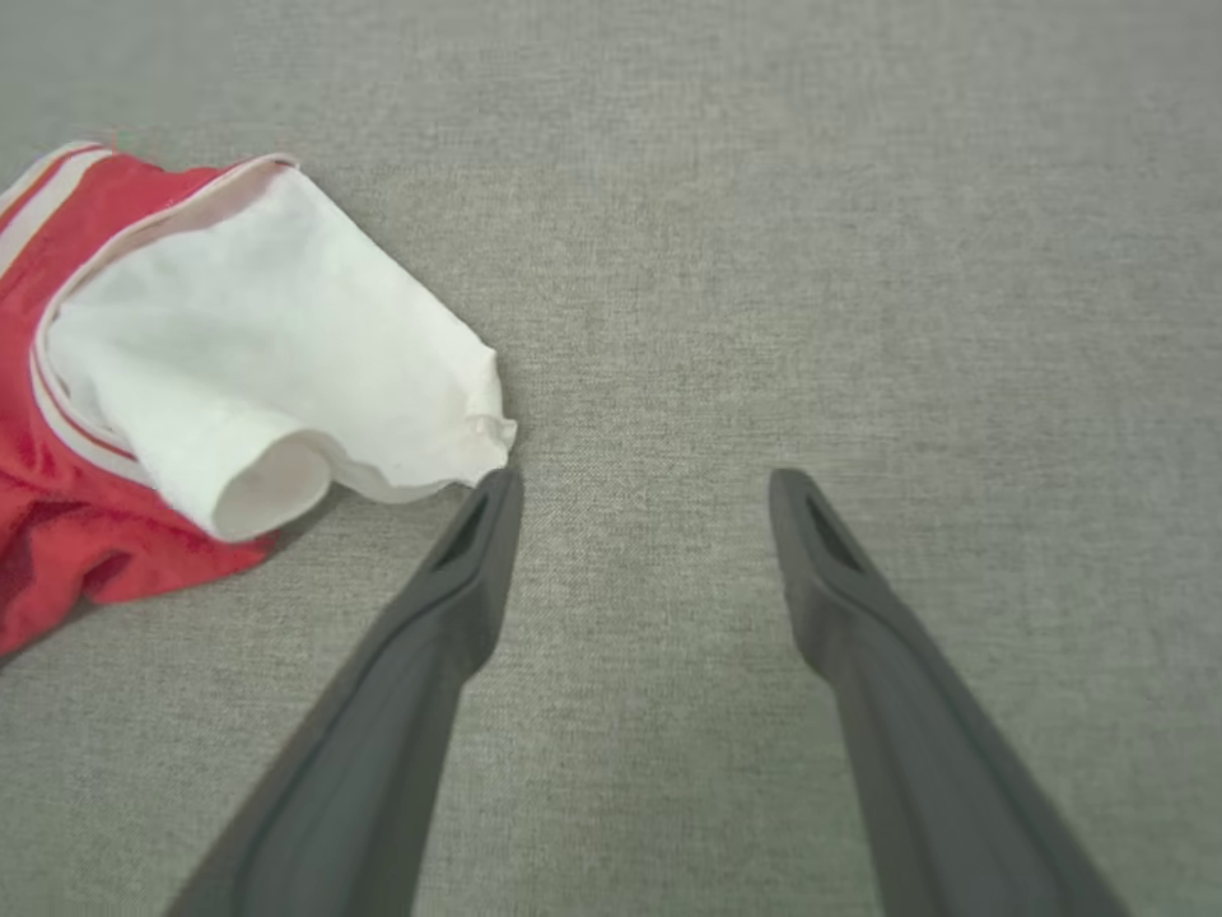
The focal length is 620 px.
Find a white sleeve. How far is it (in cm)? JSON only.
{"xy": [260, 354], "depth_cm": 15.6}
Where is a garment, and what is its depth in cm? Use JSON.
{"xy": [152, 335], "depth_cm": 13.9}
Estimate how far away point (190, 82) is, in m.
0.237
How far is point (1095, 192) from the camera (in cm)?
18.1
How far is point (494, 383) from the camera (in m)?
0.167
